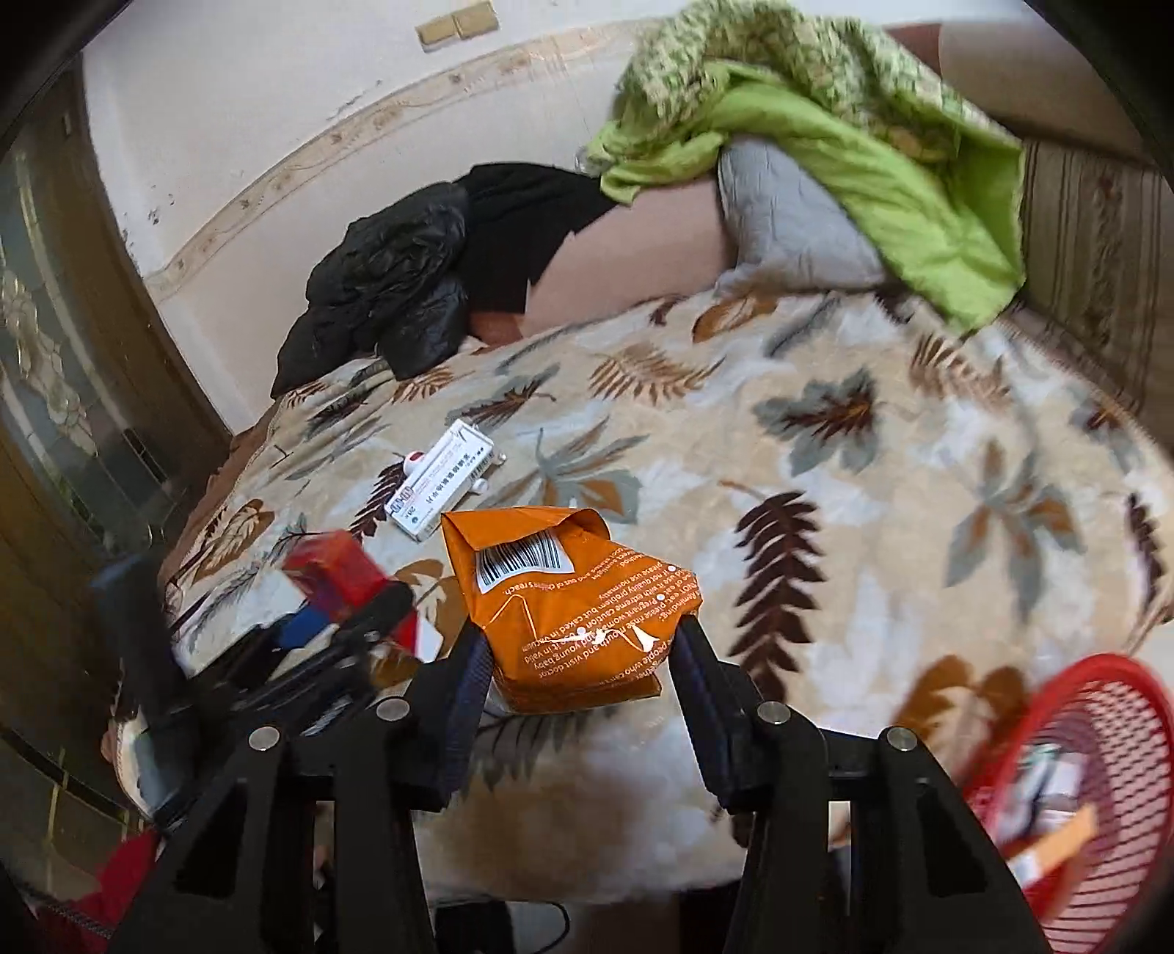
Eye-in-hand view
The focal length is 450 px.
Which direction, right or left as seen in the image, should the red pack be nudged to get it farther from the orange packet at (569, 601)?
left

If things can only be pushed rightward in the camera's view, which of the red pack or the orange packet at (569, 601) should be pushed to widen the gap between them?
the orange packet

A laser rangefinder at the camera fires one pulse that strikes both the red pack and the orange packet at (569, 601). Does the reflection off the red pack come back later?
yes

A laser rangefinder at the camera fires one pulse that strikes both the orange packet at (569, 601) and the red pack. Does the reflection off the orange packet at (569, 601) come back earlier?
yes

